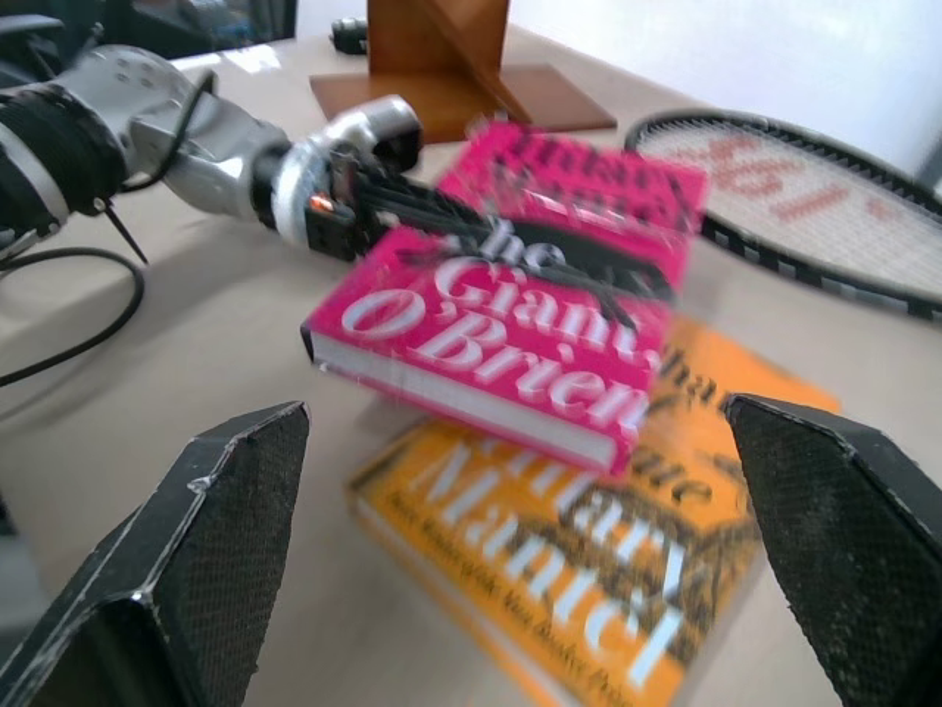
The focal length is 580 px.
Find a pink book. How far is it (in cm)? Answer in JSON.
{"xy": [518, 327], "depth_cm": 25.2}
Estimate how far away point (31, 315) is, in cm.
33.2
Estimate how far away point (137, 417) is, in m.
0.29
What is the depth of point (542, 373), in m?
0.23
